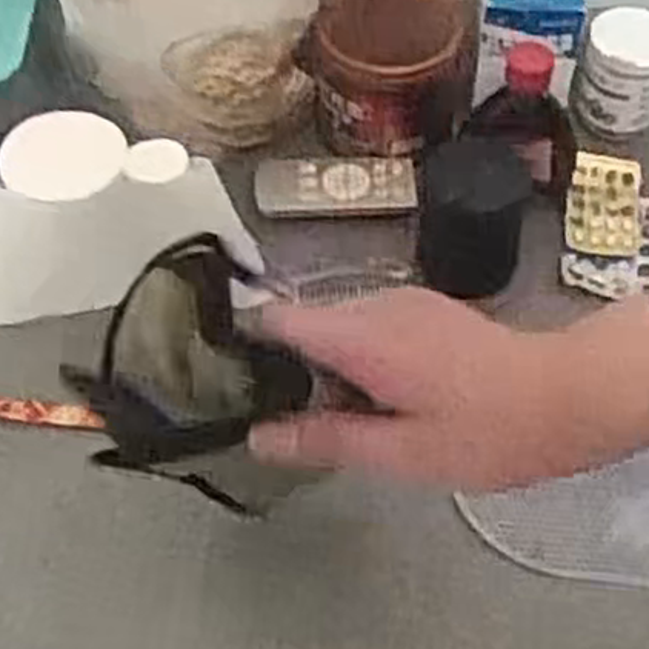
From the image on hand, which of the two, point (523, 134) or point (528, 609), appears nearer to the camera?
point (528, 609)

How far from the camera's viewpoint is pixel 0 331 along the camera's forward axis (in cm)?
73.8

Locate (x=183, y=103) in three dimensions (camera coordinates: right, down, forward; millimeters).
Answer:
(-93, -147, 768)

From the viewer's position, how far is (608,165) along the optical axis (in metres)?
0.79

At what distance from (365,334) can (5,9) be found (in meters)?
0.43

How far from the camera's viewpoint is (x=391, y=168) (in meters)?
0.79

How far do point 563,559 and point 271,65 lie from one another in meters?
0.36

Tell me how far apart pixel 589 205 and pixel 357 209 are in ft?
0.53

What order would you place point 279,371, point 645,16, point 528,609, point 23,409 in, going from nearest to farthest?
point 279,371
point 528,609
point 23,409
point 645,16

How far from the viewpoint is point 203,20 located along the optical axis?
72.6 centimetres

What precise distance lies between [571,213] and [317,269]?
0.586 ft

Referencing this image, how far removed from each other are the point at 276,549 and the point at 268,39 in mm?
323

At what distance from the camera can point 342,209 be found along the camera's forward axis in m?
0.78

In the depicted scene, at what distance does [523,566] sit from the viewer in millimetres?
639

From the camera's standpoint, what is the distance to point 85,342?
73.0 cm

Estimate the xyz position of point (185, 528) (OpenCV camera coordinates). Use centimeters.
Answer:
(-7.9, 11.6, 66.5)

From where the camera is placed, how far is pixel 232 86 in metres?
0.75

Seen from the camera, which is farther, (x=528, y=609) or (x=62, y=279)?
(x=62, y=279)

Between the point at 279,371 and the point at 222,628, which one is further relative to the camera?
the point at 222,628

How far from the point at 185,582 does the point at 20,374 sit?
7.21 inches

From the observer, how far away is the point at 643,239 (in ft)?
2.50

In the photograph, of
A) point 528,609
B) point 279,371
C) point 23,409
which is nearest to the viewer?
point 279,371

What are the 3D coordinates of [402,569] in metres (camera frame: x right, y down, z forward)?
(0.044, 0.138, 0.645)
